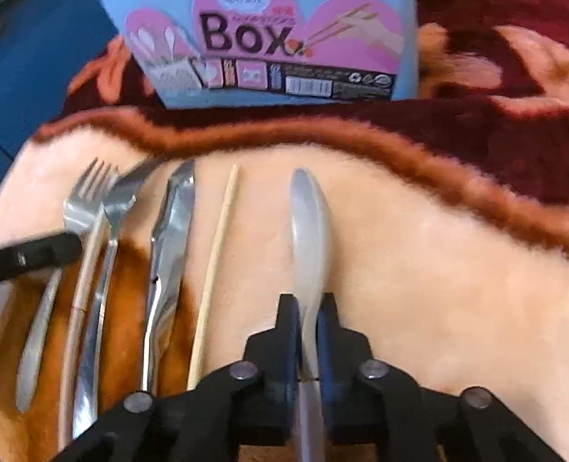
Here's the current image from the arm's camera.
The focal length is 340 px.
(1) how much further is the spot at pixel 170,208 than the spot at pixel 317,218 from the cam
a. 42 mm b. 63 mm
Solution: a
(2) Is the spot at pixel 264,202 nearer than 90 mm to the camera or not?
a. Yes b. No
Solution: b
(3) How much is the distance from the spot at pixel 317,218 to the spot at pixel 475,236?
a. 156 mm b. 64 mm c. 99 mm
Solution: b
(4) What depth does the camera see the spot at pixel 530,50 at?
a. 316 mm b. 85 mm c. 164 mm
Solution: c
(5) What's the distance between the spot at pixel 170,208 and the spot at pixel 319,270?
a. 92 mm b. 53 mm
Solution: a
